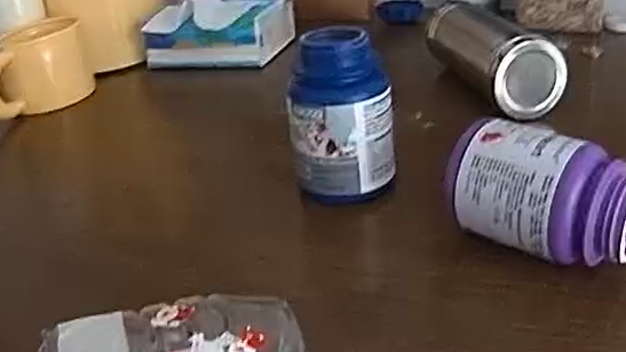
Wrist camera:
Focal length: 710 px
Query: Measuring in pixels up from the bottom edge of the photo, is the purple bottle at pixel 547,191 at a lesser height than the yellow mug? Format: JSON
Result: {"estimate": "yes"}
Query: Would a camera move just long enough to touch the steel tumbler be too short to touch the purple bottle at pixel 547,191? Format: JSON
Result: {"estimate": "no"}
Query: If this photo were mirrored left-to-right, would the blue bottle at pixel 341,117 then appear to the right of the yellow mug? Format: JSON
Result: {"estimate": "no"}
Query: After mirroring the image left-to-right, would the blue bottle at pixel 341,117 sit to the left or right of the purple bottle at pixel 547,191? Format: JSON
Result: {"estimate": "right"}
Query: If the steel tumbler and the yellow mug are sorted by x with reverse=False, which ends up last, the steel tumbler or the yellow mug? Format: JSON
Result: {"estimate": "the steel tumbler"}
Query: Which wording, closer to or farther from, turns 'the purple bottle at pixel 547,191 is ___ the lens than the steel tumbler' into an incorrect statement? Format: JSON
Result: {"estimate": "farther from"}
